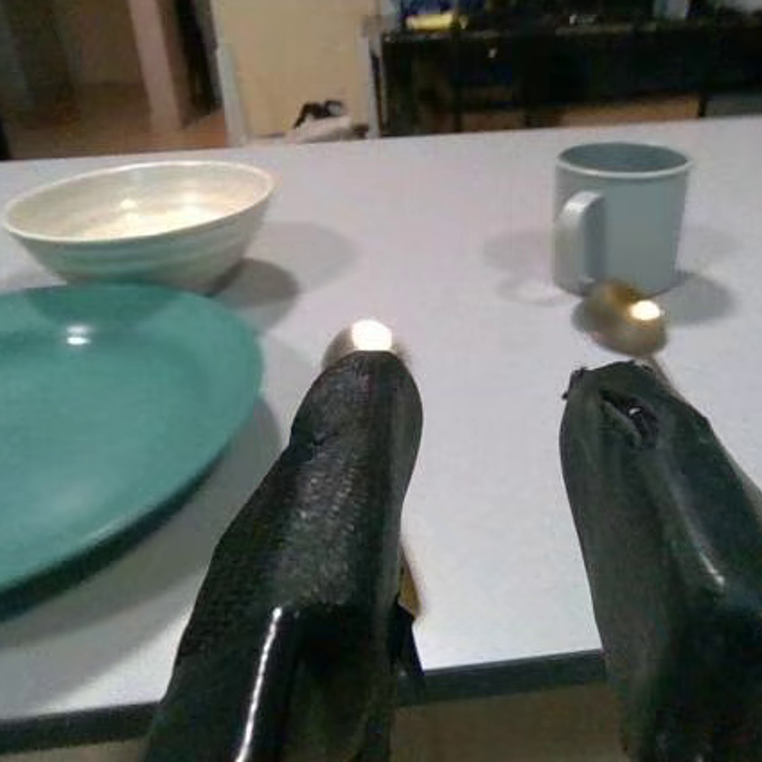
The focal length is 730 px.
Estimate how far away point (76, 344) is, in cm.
36.8
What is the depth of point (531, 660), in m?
0.217
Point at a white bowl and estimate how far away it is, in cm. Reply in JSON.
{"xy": [139, 218], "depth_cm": 49.6}
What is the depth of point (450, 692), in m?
0.216
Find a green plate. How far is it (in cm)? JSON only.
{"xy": [11, 437], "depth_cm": 31.4}
